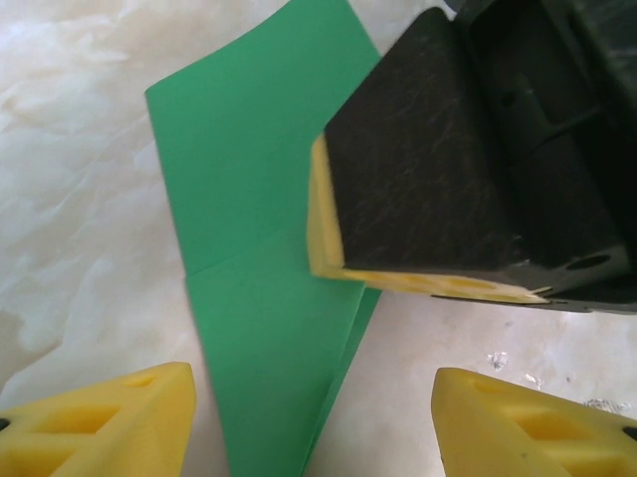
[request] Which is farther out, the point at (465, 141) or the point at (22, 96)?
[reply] The point at (22, 96)
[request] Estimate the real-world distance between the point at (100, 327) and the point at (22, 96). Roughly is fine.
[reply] 113 millimetres
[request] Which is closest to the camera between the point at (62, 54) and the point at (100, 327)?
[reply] The point at (100, 327)
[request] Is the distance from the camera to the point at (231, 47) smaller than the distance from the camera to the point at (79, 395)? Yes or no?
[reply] No
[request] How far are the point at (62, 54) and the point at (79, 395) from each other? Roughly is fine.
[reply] 176 millimetres
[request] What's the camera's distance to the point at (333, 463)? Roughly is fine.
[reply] 125 millimetres
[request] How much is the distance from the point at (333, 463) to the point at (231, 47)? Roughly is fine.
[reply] 191 millimetres
